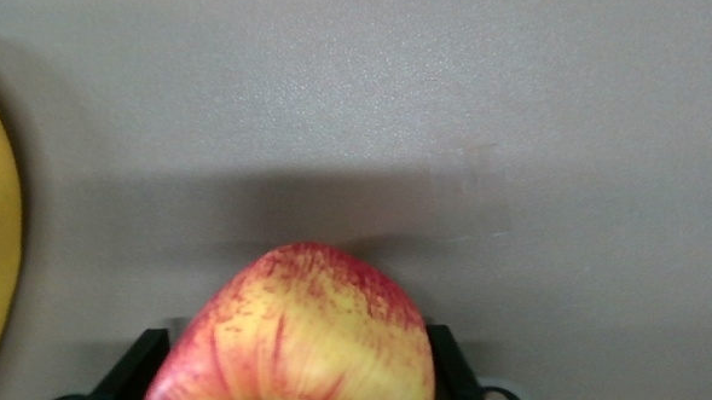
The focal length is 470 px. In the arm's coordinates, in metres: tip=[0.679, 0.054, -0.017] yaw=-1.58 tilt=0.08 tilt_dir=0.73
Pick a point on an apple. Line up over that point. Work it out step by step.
Apple: at (302, 353)
Going straight down, the gripper lands at: (299, 340)
Offset right in the image ≈ 0.010 m
Offset up in the image ≈ 0.025 m (as if seen from straight overhead; perspective puts the point's pixel below the landing spot)
Image right, in the arm's axes = (cos(yaw), sin(yaw)) = (cos(-1.58), sin(-1.58)) = (-0.009, -1.000)
Image up, in the arm's axes = (-sin(yaw), cos(yaw)) = (1.000, -0.009)
Move = offset right × image right + offset up × image up = 0.010 × (-0.009, -1.000) + 0.025 × (1.000, -0.009) = (0.025, -0.010) m
New position = tip + move = (0.679, 0.054) + (0.025, -0.010) = (0.704, 0.044) m
Length of the move = √(0.025² + (-0.010)²) = 0.027 m
Lined up before the move (within 0.02 m)? 0.027 ≥ 0.02, so no
